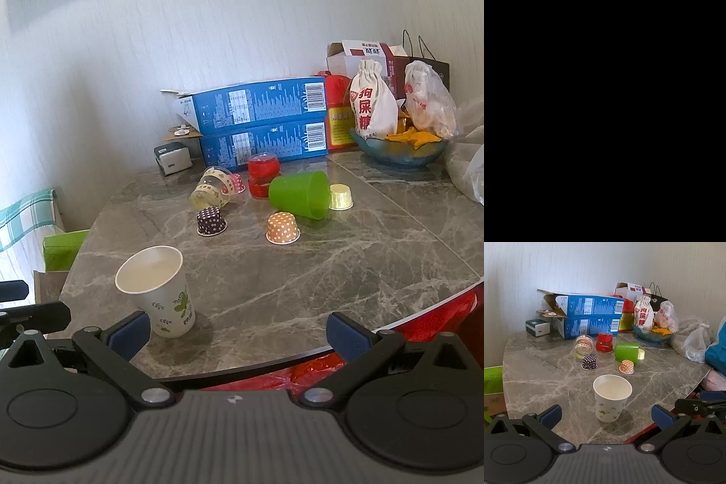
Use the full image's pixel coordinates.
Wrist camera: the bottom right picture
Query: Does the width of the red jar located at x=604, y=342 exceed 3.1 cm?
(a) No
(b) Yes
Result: (b)
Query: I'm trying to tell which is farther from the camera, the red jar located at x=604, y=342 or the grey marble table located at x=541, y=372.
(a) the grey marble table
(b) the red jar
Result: (b)
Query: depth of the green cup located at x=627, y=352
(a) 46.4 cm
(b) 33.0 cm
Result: (a)
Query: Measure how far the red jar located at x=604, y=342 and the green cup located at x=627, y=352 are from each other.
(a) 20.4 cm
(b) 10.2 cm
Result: (b)
